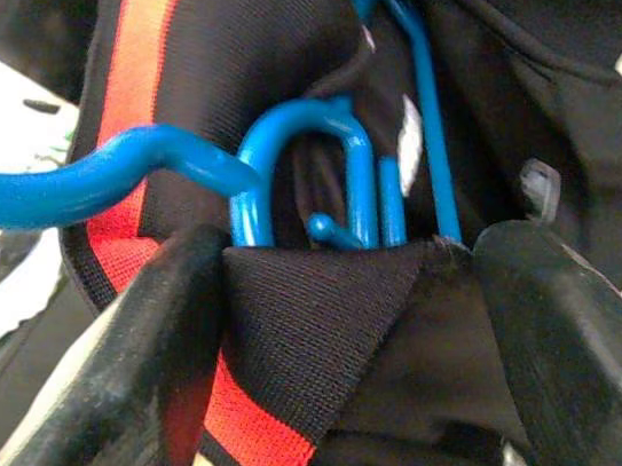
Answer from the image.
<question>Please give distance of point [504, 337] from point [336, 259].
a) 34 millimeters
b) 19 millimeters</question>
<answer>a</answer>
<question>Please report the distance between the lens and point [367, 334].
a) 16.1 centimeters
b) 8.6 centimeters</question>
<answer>b</answer>
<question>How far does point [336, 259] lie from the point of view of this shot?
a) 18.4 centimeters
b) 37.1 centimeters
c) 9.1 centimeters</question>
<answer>c</answer>
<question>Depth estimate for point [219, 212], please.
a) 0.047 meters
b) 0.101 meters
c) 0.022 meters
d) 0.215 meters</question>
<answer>b</answer>
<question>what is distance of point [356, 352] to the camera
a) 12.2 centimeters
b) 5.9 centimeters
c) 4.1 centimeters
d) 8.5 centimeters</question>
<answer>d</answer>
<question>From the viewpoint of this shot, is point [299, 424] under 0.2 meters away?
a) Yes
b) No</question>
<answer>a</answer>
